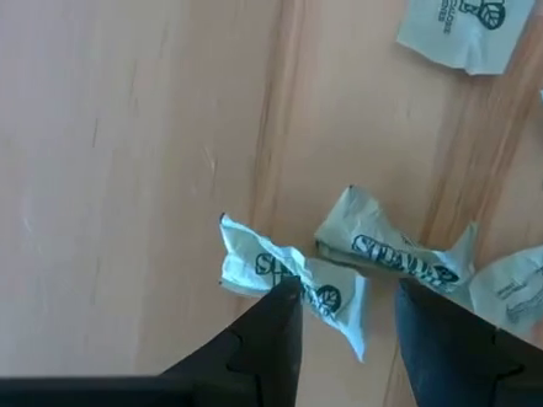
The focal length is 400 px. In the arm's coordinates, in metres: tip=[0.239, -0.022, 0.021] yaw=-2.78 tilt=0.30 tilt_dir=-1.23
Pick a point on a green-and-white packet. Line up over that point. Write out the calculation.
Green-and-white packet: at (357, 239)
Going straight down, the gripper lands at: (348, 289)
Error right in the image ≈ 0.003 m
Error up in the image ≈ 0.014 m
Image right, in the arm's axes = (cos(yaw), sin(yaw)) = (cos(-2.78), sin(-2.78)) = (-0.935, -0.354)
Image up, in the arm's axes = (-sin(yaw), cos(yaw)) = (0.354, -0.935)
Move = error right × image right + error up × image up = 0.003 × (-0.935, -0.354) + 0.014 × (0.354, -0.935) = (0.002, -0.014) m
Goal = tip + move = (0.239, -0.022) + (0.002, -0.014) = (0.241, -0.036) m
Length of the move = √(0.002² + (-0.014)²) = 0.014 m
Already lined up (within 0.02 m)? 0.014 < 0.02, so yes
